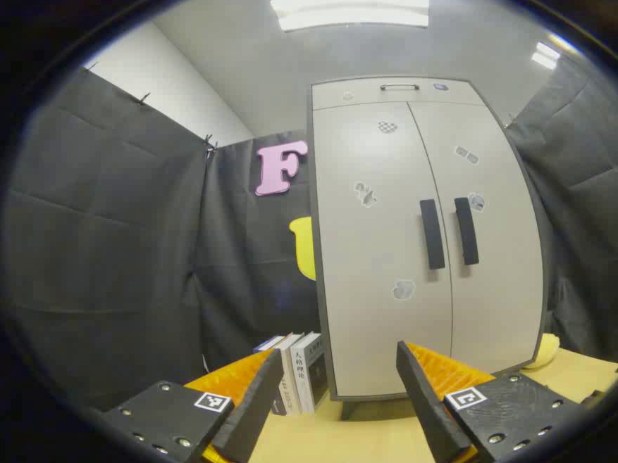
Depth to the spot at 506,254, please. 36.0 centimetres, roughly.
Give me the direct distance from the spot at 168,340 to the narrow drawer at 399,93. The distance is about 133.7 centimetres.
If I'm looking through this camera, how far away is the narrow drawer at 399,93? Looks like 51.2 centimetres.
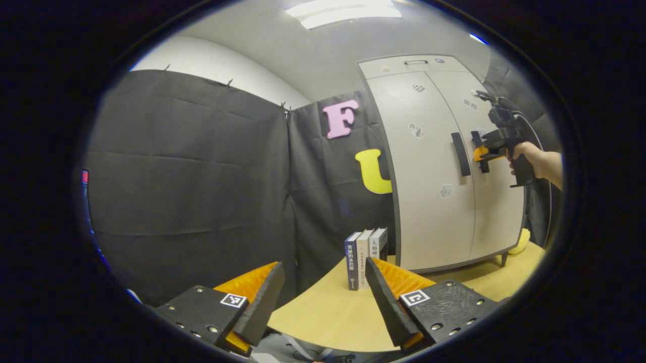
Depth to the spot at 255,146, please. 96.5 centimetres, roughly.
Give me the direct distance from the spot at 345,264 to the pale double-door shoe cabinet at 429,201. The distance is about 67.6 centimetres.
If I'm looking through this camera, how far away is the spot at 246,103? Looks like 93.3 centimetres.
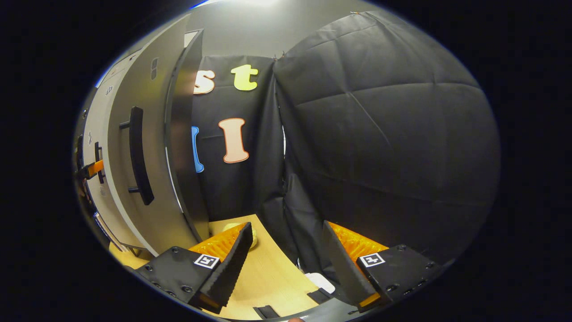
Depth to the spot at 276,97, please. 72.9 centimetres, roughly.
Give me the direct distance from the spot at 317,104 to the spot at 407,155. The distance is about 38.5 centimetres.
If I'm looking through this camera, how far away is the spot at 285,94? Looks like 65.8 centimetres.
